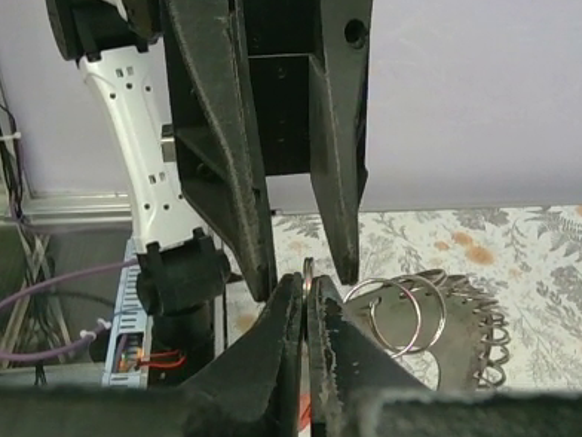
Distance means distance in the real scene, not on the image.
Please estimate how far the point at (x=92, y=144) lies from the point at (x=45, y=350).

31.7 cm

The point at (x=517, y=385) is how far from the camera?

63.4 cm

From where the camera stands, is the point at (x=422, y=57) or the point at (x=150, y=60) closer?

The point at (x=150, y=60)

